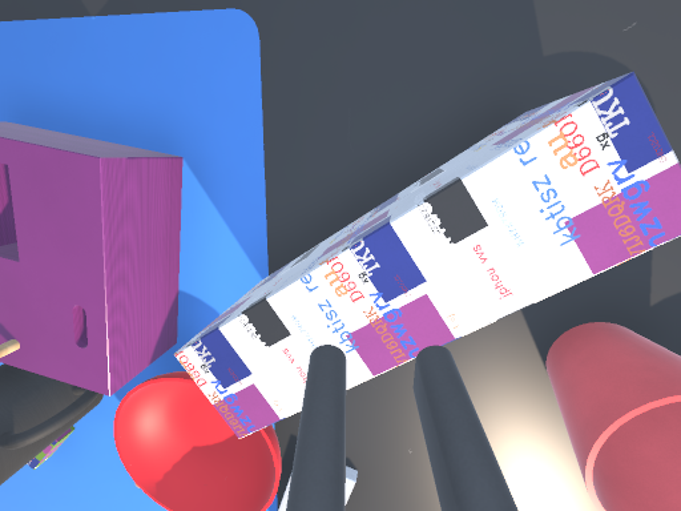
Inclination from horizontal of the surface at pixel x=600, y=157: 0 degrees
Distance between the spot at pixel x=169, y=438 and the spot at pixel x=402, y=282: 11.9 inches
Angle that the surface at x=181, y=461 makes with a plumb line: 52 degrees
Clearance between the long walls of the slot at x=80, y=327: 0.4 inches
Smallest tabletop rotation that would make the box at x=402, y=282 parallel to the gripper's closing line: 34 degrees
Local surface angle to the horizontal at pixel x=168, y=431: 32 degrees
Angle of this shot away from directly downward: 19 degrees
